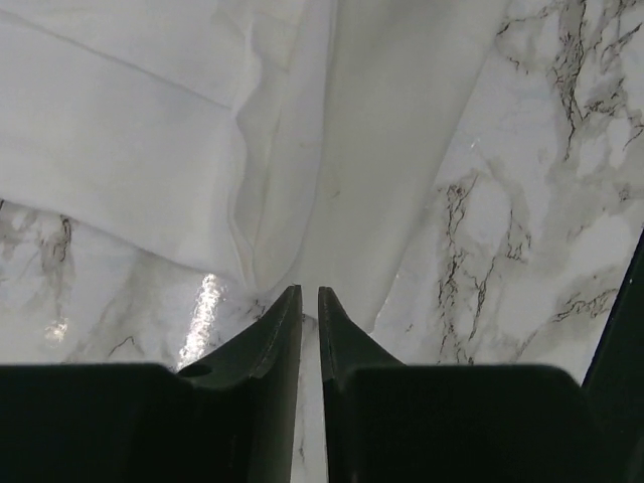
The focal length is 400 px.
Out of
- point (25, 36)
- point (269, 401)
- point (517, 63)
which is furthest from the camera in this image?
point (517, 63)

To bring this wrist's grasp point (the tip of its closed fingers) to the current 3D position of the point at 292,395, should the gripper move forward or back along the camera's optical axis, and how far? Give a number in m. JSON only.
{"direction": "back", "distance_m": 0.027}

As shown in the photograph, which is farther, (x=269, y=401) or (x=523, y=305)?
(x=523, y=305)

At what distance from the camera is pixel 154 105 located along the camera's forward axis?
0.629ft

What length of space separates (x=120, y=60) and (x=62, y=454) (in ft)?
0.679

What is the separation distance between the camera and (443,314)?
0.217m

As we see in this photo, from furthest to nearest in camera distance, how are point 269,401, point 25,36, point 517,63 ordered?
point 517,63 → point 25,36 → point 269,401

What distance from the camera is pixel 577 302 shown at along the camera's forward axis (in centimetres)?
22.4

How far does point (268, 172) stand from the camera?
7.73 inches

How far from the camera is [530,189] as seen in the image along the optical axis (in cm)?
21.6

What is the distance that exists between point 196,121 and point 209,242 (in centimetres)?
6.0

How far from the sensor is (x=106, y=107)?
0.624 feet

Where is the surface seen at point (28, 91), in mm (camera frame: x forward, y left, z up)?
(187, 142, 74)

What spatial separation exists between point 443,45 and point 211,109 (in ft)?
0.400

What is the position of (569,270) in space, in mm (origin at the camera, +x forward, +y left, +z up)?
(222, -139, -14)

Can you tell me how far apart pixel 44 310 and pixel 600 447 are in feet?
0.764

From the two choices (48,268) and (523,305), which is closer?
(48,268)

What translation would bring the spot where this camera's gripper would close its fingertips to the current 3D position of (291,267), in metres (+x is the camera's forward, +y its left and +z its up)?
(0.053, 0.011, 0.008)

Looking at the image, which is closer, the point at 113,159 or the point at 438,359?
the point at 113,159

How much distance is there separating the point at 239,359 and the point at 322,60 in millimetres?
158

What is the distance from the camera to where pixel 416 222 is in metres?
0.211

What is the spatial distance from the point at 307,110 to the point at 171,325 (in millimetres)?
129

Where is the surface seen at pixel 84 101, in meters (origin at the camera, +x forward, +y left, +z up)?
(0.189, 0.117, 0.070)

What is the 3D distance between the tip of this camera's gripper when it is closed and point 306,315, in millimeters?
63

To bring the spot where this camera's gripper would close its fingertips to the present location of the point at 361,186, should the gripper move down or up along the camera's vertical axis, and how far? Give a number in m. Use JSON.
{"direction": "up", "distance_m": 0.049}

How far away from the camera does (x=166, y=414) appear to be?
1.50 inches

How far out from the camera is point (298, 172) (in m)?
0.196
